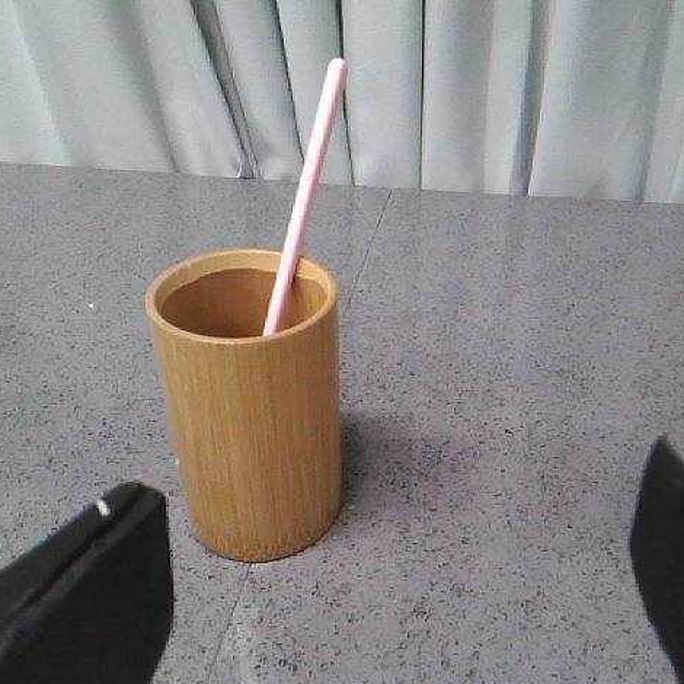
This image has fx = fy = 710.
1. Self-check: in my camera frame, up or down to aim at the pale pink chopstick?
Up.
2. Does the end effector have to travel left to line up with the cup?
Yes.
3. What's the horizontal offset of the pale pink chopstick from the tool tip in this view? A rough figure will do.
Left: 3 centimetres.
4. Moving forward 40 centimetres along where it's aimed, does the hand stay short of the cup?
No.
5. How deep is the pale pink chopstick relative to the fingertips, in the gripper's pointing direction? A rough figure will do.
24 centimetres.
